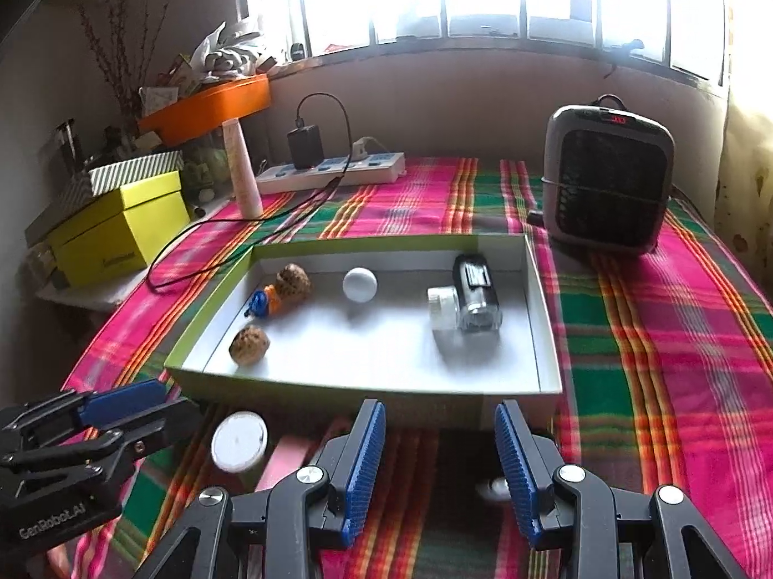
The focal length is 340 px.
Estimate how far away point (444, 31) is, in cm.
44.7
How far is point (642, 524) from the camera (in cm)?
6.1
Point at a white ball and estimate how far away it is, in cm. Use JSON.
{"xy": [360, 283], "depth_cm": 24.4}
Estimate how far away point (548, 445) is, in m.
0.091
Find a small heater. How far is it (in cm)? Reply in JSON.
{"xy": [606, 160], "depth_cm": 23.3}
